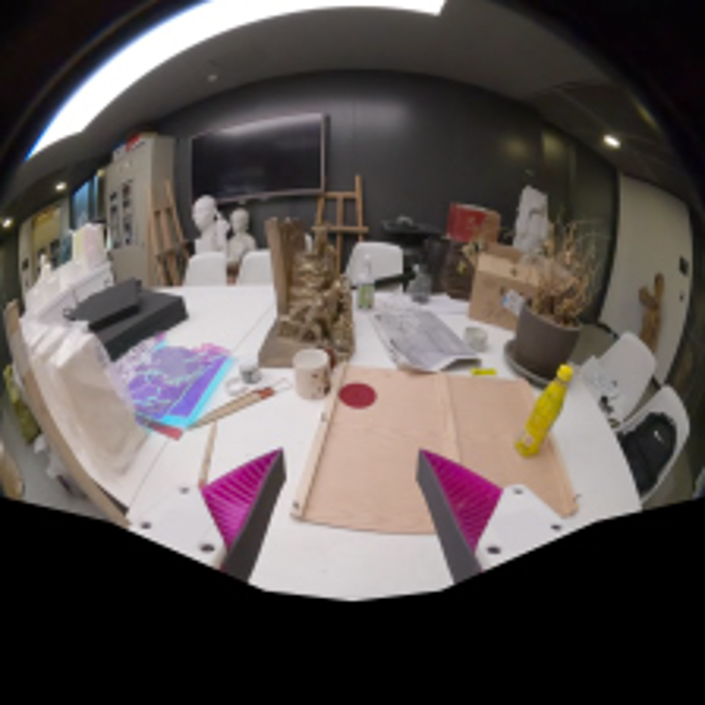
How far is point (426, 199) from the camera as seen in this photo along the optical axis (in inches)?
89.59

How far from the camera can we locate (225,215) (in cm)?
243.8

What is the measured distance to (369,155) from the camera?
6.879 feet

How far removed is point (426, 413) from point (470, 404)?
130 millimetres

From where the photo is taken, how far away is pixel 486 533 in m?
0.07

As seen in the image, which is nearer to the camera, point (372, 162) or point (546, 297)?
point (546, 297)

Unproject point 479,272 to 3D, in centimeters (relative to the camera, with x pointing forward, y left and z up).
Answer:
(97.3, -50.0, 31.3)

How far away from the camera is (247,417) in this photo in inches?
23.72

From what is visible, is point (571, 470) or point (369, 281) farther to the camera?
point (369, 281)

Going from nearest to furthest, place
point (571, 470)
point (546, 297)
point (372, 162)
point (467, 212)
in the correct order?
point (571, 470), point (546, 297), point (467, 212), point (372, 162)

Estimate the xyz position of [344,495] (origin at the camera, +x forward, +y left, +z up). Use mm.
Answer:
(444, 15, -257)

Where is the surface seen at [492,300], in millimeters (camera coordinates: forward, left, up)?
(996, -562, 206)

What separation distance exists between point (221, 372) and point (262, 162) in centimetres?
237.6

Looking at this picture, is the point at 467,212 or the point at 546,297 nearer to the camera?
the point at 546,297

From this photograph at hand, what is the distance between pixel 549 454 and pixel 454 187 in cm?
253.9

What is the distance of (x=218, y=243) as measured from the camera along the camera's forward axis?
2.32 m

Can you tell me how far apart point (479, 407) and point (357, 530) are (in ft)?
1.42

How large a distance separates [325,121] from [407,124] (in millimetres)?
771

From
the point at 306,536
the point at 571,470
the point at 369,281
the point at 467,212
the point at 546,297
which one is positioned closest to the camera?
the point at 306,536

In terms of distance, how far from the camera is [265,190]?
2226 millimetres

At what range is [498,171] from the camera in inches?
79.08

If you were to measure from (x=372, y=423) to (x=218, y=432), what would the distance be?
352 mm

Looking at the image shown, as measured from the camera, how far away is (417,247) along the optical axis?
2323 mm
